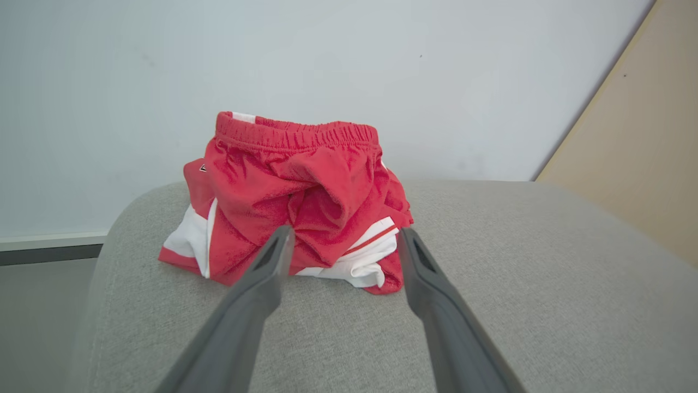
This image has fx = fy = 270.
[request] checking depth order, the spot at pixel (152, 327) or the seat located at (490, 305) nearer the camera?
[reply] the spot at pixel (152, 327)
[request] Measure the seat located at (490, 305) to the spot at pixel (68, 347), straight line.
[reply] approx. 0.660 meters
[request] Find the distance between the spot at pixel (148, 347) and the camera.
[reply] approx. 0.180 meters
[request] Can you tell how far the spot at pixel (250, 138) is from the camera?
[reply] approx. 0.171 meters
[request] Which of the two, the spot at pixel (68, 347) or the spot at pixel (316, 315), is further from the camera?
[reply] the spot at pixel (68, 347)
